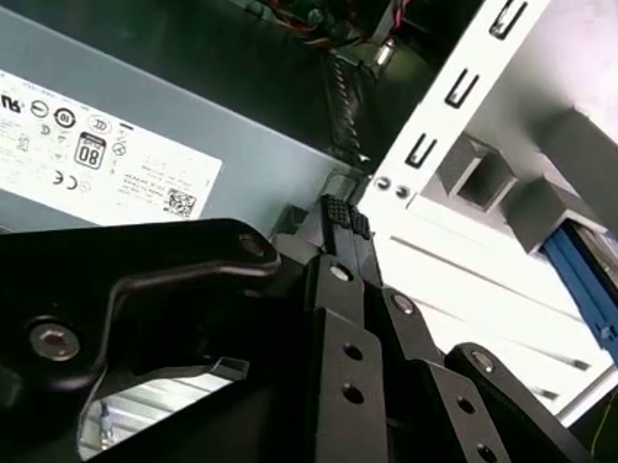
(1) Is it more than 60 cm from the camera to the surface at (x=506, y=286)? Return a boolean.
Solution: False
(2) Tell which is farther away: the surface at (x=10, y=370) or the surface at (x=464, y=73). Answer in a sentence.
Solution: The surface at (x=464, y=73) is the more distant one.
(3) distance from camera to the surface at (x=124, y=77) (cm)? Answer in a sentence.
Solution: The camera is 18.5 cm from the surface at (x=124, y=77).
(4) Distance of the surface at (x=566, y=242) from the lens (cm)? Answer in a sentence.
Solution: The camera is 34.4 cm from the surface at (x=566, y=242).
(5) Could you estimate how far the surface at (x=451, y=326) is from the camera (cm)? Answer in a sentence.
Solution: That's 45.0 cm.
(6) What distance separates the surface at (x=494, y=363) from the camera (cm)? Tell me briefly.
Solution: Approximately 12.0 cm.
